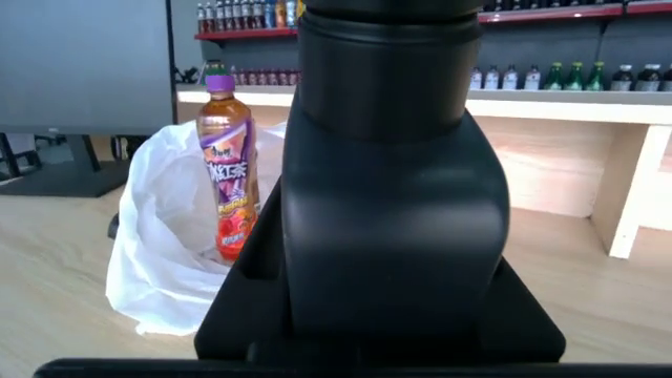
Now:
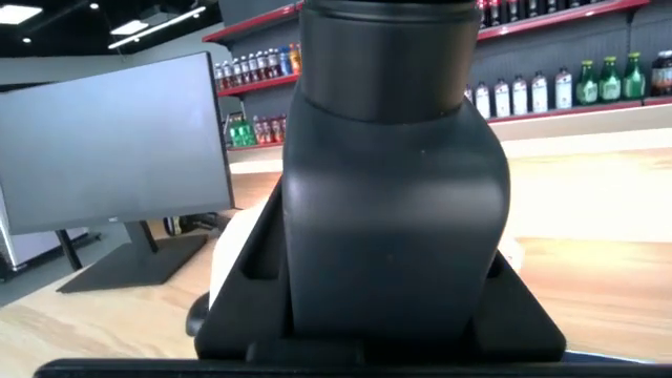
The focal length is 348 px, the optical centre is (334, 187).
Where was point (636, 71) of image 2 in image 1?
[597, 80]
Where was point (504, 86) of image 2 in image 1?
[478, 75]
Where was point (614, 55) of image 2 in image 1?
[582, 61]
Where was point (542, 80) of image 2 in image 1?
[513, 74]
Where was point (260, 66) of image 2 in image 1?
[244, 14]
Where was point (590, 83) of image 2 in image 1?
[555, 85]
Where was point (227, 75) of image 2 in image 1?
[208, 17]
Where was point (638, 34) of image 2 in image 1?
[608, 45]
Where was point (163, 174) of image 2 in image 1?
[110, 92]
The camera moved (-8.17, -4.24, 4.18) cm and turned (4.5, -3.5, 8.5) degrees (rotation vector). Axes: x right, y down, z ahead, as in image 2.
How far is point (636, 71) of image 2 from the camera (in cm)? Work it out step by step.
Match in image 1: (597, 80)
Lens distortion: small
Without the rotation = (597, 80) rotated by (-4.5, 3.5, -8.5) degrees = (607, 65)
Shift in x = 607 − 636 = -29 px
Pixels from centre = 607 − 334 = 273 px
Depth = (focal length × move right − pixels from centre × move ahead) / shift = (348 × (-8.17) − 273 × 4.18) / (-29) = (-2843.16 − 1141.14) / (-29) = -3984.3 / (-29) = 137.4 cm
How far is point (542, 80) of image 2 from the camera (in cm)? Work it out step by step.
Match in image 1: (513, 74)
Lens distortion: small
Without the rotation = (513, 74) rotated by (-4.5, 3.5, -8.5) degrees = (519, 74)
Shift in x = 519 − 542 = -23 px
Pixels from centre = 519 − 334 = 185 px
Depth = (focal length × move right − pixels from centre × move ahead) / shift = (348 × (-8.17) − 185 × 4.18) / (-23) = (-2843.16 − 773.3) / (-23) = -3616.46 / (-23) = 157.2 cm
